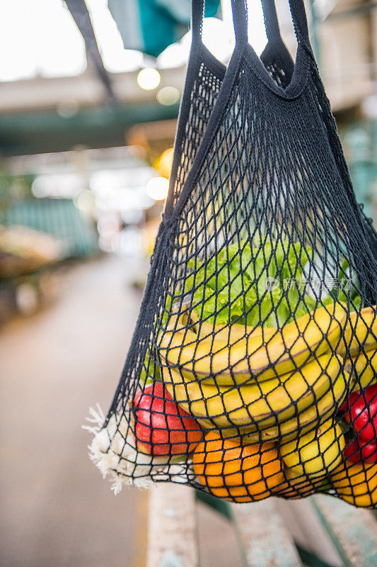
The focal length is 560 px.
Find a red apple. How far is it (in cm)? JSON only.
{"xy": [163, 424], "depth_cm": 51.0}
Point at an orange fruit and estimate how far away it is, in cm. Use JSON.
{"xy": [237, 468], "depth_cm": 48.6}
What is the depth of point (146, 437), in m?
0.512
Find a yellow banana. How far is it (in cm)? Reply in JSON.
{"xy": [254, 349], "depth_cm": 45.4}
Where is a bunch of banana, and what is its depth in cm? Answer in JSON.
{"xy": [257, 373], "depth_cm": 44.5}
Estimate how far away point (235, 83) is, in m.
0.468
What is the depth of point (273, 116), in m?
0.472
